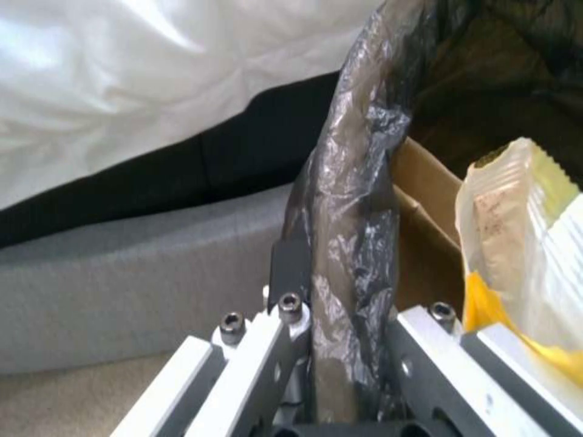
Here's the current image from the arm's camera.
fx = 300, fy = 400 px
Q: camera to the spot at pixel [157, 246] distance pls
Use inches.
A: Around 12.7in
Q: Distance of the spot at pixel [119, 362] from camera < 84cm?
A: Yes
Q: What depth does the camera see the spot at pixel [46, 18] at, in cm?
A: Around 17.8cm
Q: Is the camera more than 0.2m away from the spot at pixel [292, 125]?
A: Yes
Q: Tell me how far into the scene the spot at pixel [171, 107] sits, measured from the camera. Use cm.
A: Around 23.6cm
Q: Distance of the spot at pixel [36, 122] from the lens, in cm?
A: Around 20.7cm
